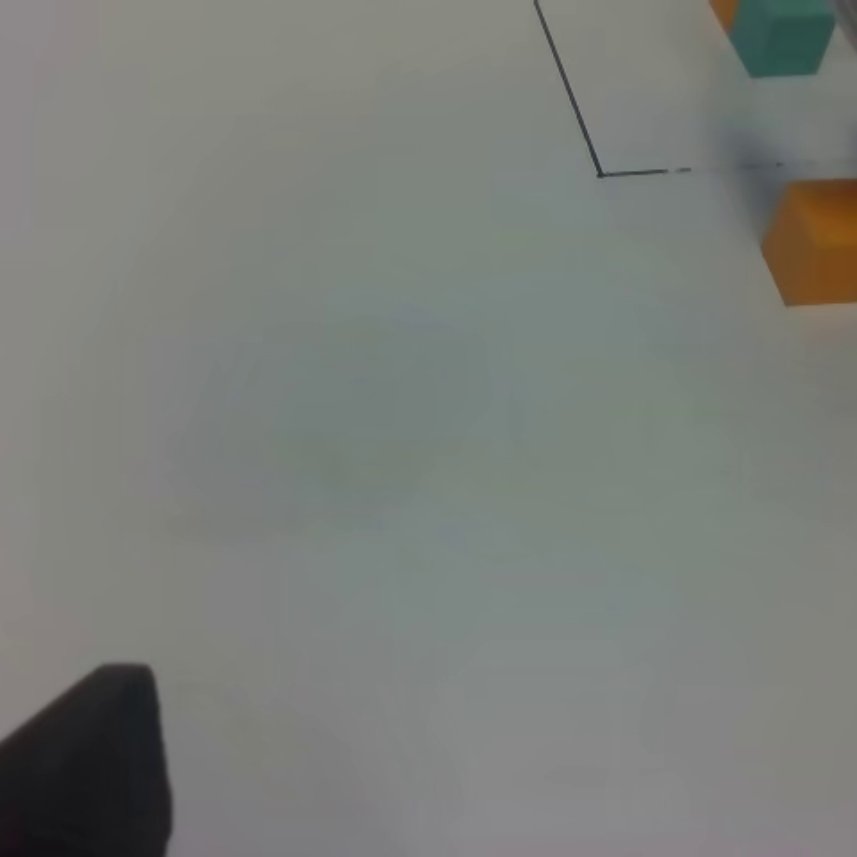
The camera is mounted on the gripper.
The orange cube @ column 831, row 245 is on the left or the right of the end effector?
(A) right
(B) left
A
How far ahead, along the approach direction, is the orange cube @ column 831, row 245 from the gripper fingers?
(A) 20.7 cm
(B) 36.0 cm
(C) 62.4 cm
B
